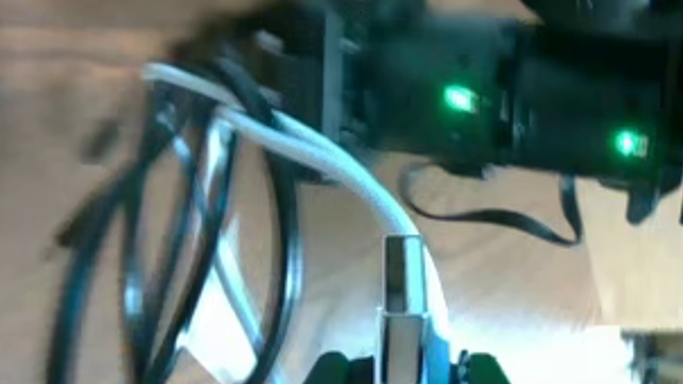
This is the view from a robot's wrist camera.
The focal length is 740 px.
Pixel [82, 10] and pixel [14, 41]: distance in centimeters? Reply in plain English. My estimate is 4.2 centimeters.
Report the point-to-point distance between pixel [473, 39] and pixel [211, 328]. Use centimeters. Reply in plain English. Around 25.5 centimeters, point to point.
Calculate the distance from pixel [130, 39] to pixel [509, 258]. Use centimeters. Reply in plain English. 49.3 centimeters or so.
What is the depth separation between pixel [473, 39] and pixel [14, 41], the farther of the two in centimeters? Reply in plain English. Looks like 10.0 centimeters.
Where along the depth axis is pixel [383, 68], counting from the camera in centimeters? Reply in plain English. 25.7 centimeters.
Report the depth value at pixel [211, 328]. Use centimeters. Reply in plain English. I'd estimate 43.3 centimeters.
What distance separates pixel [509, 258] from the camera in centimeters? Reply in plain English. Roughly 76.8 centimeters from the viewpoint.
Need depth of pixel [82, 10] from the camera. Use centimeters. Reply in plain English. It's about 37.7 centimeters away.
